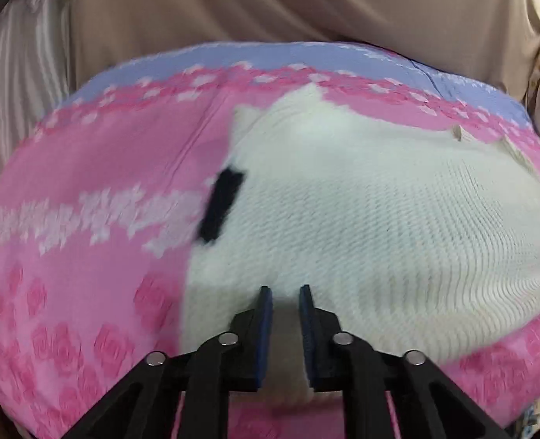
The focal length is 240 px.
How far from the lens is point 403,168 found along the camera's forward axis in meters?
0.167

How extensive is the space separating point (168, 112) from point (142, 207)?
0.540 feet

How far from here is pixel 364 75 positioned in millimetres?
377

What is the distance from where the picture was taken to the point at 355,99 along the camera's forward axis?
1.007ft

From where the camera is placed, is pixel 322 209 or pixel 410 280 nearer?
pixel 410 280

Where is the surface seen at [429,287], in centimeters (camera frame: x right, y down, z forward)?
(9.4, 3.9, 11.4)

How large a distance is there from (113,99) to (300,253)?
43.8 cm

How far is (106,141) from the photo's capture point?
252 millimetres

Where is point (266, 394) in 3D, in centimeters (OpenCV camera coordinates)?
(-0.3, 9.3, 10.3)

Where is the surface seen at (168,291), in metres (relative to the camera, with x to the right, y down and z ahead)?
(-0.068, 0.047, 0.145)

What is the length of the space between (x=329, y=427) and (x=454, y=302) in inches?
4.22

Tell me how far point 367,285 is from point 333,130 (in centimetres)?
13.6

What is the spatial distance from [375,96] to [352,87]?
0.135 ft

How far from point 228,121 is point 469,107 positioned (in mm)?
533

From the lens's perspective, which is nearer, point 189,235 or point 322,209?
point 322,209

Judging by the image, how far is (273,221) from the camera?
142 mm

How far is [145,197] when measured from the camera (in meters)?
0.192

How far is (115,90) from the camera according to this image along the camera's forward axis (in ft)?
1.167

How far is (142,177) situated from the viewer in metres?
0.206

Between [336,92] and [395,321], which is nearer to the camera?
[395,321]

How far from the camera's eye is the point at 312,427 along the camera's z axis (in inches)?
3.71
